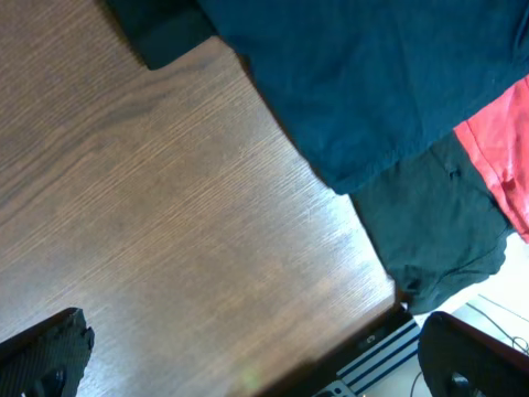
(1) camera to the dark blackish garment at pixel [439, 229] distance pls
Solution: 34.2 cm.
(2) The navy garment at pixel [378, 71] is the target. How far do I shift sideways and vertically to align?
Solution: 9.0 cm to the right, 4.7 cm up.
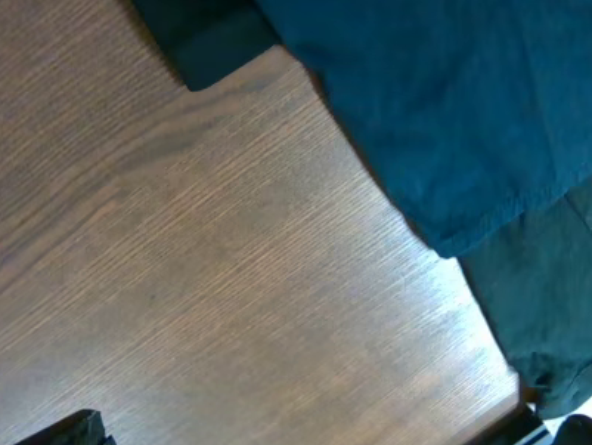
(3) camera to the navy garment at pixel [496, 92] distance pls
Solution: 25.9 cm.
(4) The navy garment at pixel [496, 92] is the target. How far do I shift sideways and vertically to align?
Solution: 9.0 cm to the right, 4.7 cm up.
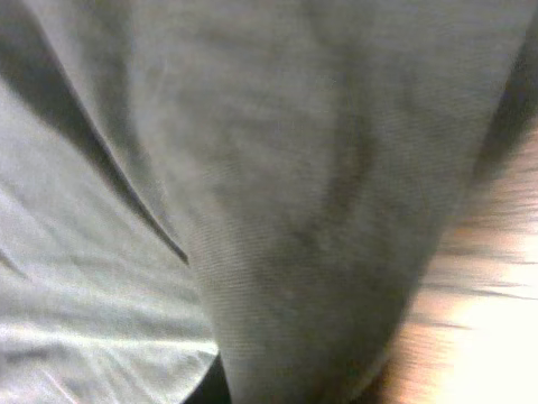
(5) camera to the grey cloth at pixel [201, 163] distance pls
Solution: 9.2 cm.
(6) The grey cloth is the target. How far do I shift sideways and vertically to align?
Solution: 1.8 cm to the left, 4.2 cm up.
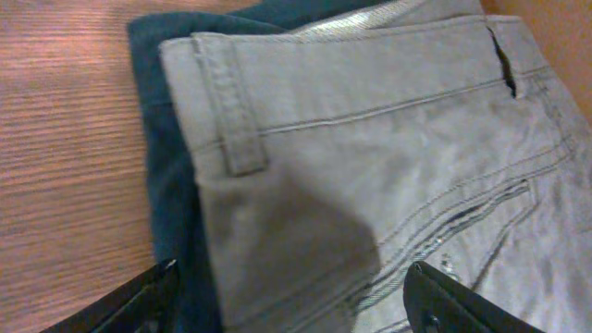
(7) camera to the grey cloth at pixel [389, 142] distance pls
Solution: 12.3 cm.
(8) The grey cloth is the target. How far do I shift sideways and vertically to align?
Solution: 3.9 cm to the right, 2.9 cm up.
